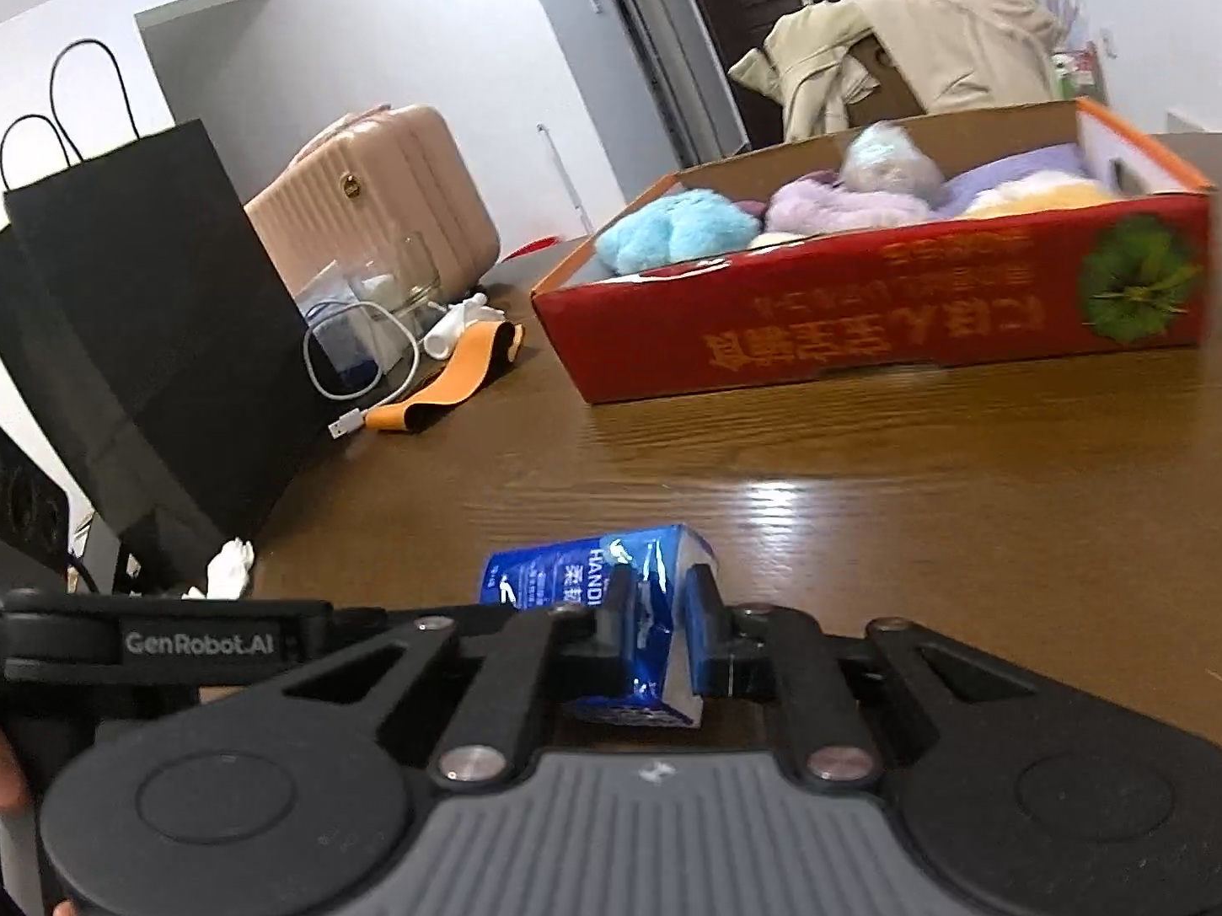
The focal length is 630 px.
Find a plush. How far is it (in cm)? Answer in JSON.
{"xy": [688, 225], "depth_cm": 33.3}
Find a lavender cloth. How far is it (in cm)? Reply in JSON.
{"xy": [1062, 156], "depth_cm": 31.4}
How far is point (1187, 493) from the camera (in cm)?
14.9
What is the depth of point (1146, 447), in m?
0.170
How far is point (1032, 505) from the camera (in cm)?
17.6
